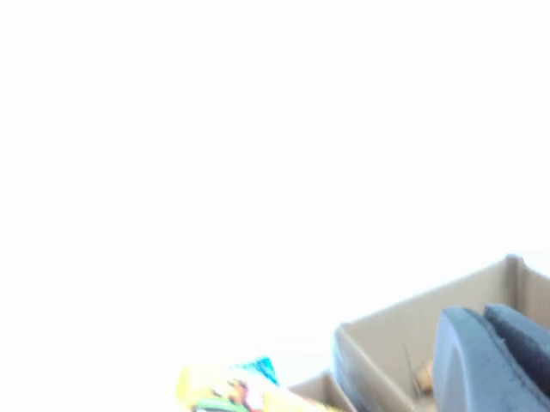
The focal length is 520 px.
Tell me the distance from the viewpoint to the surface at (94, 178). It's roughly 50.5 centimetres from the lens.
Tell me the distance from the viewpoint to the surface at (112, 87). It's roughly 49.4 centimetres from the lens.
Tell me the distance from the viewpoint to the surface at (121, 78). It's roughly 49.5 centimetres from the lens.
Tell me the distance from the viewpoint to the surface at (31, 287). It's roughly 50.5 centimetres from the lens.
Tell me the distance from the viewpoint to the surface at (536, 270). It's roughly 67.6 centimetres from the lens.
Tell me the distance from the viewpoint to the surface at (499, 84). It's roughly 64.4 centimetres from the lens.
